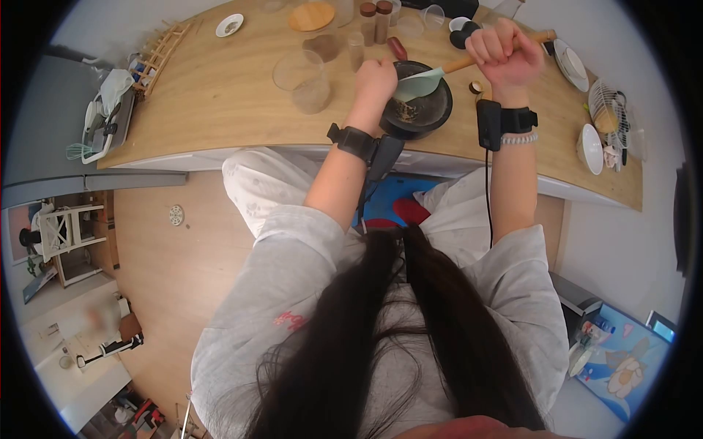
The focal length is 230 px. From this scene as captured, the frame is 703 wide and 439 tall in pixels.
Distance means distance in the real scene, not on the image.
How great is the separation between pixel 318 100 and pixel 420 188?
0.78 m

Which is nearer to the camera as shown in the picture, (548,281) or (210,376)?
(210,376)

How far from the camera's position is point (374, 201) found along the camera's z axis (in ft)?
3.35

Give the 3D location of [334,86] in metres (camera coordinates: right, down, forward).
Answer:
(-0.025, -0.275, 0.403)

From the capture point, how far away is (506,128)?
22.7 centimetres

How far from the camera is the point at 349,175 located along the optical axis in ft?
1.00

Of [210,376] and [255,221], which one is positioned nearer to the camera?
[210,376]

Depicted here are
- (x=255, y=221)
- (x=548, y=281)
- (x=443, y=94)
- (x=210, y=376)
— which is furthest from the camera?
(x=255, y=221)

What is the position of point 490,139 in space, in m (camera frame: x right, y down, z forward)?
(0.190, -0.108, 0.240)

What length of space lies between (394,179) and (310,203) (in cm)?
76.2

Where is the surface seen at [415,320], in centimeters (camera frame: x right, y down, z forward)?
(8.2, 11.9, 24.5)

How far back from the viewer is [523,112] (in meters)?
0.20

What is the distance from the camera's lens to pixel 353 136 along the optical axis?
0.29m

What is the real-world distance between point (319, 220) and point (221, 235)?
5.003 feet

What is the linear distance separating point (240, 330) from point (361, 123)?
0.28 metres

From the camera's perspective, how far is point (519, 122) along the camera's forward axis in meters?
0.21

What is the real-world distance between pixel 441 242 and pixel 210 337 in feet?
1.51

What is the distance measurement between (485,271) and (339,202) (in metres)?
0.24

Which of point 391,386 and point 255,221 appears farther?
point 255,221

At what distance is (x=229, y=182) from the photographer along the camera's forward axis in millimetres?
433

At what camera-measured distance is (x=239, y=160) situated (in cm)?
43.1

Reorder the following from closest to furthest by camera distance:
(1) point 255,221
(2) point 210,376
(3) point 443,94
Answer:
(2) point 210,376, (3) point 443,94, (1) point 255,221

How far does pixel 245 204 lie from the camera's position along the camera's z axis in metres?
0.43
